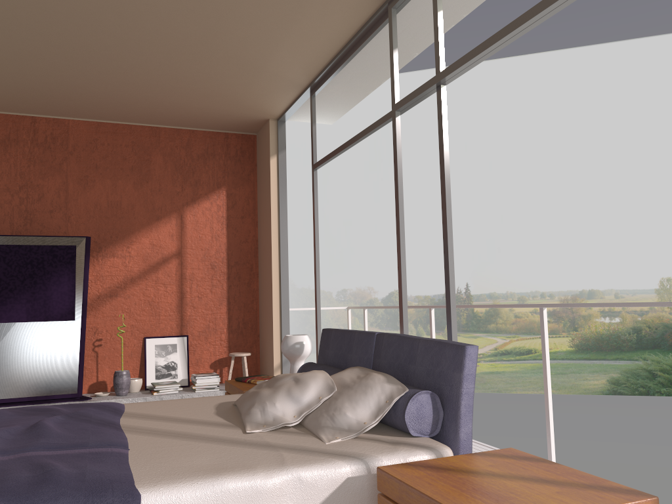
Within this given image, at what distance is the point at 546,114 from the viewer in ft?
71.4

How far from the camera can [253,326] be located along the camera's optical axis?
21.9 feet

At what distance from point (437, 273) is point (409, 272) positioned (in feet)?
3.62

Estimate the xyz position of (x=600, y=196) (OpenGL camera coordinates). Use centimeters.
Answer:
(952, 200, -2096)

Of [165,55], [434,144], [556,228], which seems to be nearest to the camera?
[165,55]

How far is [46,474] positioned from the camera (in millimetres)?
1827

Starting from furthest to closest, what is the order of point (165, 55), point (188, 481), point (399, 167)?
point (165, 55)
point (399, 167)
point (188, 481)

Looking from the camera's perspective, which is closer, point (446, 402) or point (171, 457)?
point (171, 457)

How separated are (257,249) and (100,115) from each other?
220cm

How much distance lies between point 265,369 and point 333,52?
3.48m

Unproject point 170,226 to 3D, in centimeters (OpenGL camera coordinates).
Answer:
(-183, 29, -644)

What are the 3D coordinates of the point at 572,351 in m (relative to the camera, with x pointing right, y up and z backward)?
(8.48, -3.56, -20.86)

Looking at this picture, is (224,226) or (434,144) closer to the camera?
(224,226)

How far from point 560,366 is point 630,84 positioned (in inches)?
411

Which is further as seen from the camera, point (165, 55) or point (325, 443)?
point (165, 55)

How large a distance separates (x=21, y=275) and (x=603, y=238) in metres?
19.8

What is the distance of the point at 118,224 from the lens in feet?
20.5

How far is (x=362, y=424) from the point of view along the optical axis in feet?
7.85

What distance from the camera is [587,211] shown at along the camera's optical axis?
21.1m

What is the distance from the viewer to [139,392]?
5.99m

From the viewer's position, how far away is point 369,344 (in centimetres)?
319

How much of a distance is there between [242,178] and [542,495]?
5.64m

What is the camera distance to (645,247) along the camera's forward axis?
20.4m
